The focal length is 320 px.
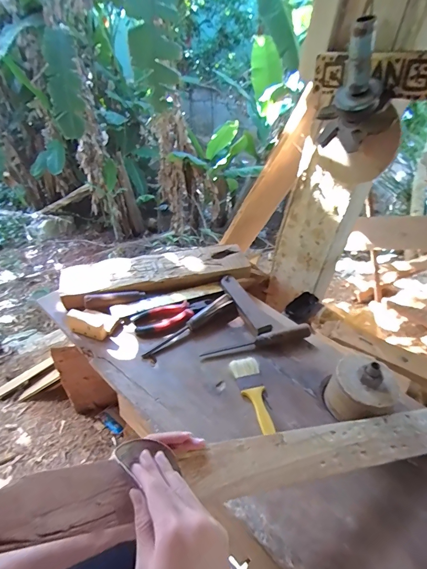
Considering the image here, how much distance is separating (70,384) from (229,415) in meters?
0.874

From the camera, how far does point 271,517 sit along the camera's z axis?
17.02 inches

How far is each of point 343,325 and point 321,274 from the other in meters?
0.156

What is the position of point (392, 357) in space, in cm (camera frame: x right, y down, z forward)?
(40.0, 16.3, 71.0)

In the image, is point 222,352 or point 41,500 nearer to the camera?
point 41,500

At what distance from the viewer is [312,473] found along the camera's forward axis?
0.413 meters

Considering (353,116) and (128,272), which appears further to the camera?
(128,272)

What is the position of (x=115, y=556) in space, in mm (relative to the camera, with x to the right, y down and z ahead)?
(-161, 448, 522)

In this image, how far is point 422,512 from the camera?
438mm

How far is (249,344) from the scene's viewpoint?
65.8cm

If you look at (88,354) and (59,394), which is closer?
(88,354)

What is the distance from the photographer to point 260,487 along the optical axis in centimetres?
38.9

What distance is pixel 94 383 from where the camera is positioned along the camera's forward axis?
48.17 inches

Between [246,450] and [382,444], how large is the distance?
0.714 ft

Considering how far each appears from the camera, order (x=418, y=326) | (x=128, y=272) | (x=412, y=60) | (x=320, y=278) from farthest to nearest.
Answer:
(x=418, y=326)
(x=320, y=278)
(x=128, y=272)
(x=412, y=60)

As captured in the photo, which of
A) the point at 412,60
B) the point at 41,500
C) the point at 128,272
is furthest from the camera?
the point at 128,272

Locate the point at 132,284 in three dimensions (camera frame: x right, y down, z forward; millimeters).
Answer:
(-189, -1, 748)

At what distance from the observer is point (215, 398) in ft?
1.861

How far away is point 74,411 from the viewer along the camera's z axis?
1382 millimetres

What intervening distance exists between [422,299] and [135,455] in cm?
227.6

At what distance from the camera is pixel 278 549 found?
0.409 m

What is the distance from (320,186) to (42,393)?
1491 mm

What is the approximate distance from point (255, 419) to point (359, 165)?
0.541 m
